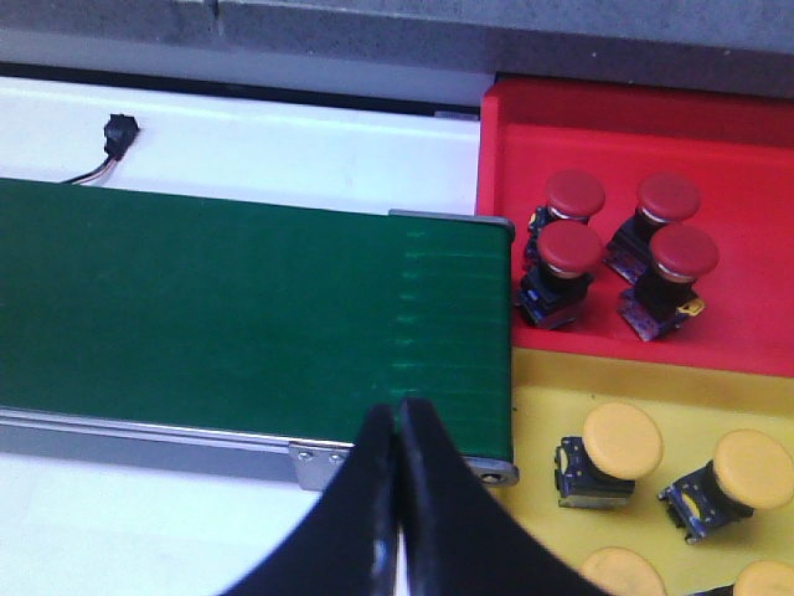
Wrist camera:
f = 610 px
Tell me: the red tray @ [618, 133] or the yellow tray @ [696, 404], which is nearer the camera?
the yellow tray
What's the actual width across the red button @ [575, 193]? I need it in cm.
3.5 cm
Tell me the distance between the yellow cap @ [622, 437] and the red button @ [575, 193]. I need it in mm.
157 mm
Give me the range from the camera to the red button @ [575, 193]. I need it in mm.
382 mm
